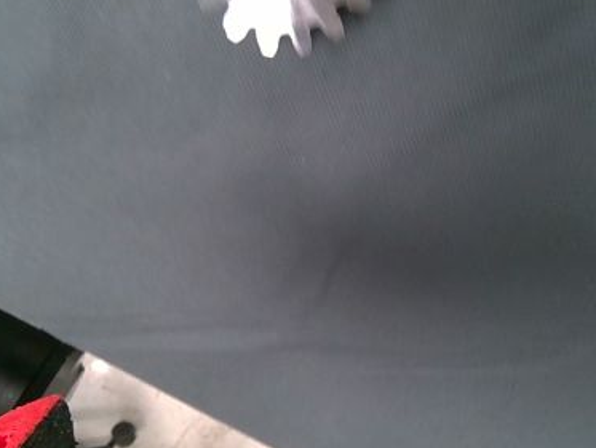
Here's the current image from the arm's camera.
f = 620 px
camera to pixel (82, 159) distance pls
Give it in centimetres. roughly 18.9 cm
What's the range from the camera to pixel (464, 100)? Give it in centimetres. roughly 16.0 cm
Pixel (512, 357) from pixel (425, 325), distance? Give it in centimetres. roughly 3.2 cm
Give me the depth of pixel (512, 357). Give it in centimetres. roughly 20.3 cm
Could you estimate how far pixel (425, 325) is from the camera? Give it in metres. roughly 0.202 m
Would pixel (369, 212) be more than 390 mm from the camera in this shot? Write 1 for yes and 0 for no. 0
